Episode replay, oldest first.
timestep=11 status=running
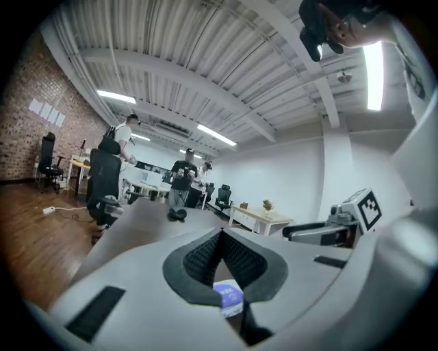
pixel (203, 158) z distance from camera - 5.39 m
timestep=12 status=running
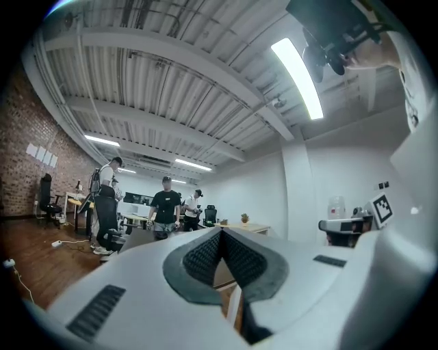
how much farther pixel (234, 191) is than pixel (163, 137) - 0.74 m
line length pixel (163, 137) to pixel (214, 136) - 1.55 m
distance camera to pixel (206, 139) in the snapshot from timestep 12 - 2.58 m
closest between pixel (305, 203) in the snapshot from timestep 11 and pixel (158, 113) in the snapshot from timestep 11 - Pixel (305, 203) in the snapshot from timestep 11
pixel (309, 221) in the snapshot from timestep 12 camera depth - 1.47 m
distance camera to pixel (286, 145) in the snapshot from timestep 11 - 2.41 m
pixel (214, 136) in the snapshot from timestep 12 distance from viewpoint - 2.68 m
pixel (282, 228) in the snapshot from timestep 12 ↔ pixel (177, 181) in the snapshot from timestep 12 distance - 5.04 m
